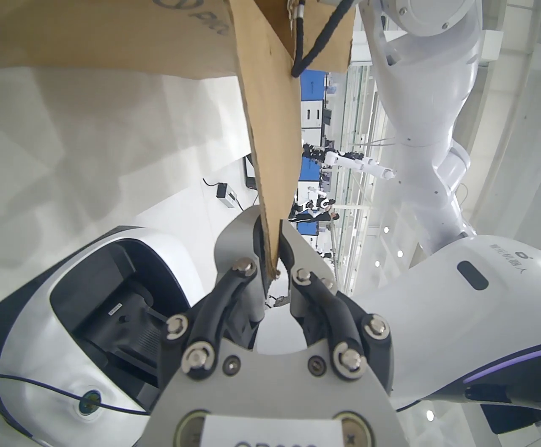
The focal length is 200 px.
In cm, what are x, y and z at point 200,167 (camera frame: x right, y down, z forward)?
(-13.0, -9.7, 34.6)

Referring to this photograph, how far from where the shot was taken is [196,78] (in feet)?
0.97

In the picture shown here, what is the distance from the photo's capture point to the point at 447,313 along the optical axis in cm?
31.9

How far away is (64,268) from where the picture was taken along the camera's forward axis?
0.42 meters

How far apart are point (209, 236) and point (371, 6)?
1.58m

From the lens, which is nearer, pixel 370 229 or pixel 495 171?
pixel 495 171

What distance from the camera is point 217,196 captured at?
167.3 centimetres

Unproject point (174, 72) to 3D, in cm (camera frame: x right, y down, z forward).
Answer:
(-12.6, -18.7, 24.0)

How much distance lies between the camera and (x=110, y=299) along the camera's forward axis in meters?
0.55

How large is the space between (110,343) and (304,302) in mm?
707

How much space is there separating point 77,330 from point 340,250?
7510 mm

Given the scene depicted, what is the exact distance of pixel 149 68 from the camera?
0.20 meters

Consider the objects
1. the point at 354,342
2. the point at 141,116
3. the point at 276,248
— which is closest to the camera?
the point at 354,342

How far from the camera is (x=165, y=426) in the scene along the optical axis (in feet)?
0.15

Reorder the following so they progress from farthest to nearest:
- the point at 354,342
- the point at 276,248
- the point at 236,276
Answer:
the point at 276,248 > the point at 236,276 > the point at 354,342

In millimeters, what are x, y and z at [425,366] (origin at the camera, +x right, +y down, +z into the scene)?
(246, 237, 313)

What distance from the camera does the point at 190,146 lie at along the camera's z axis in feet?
1.03

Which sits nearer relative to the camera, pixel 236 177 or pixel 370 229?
pixel 236 177

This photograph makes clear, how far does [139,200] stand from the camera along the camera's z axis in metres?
0.22

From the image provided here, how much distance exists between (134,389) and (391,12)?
955 millimetres

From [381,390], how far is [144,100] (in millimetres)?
306

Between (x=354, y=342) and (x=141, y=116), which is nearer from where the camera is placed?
(x=354, y=342)

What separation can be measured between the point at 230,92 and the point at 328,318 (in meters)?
0.51
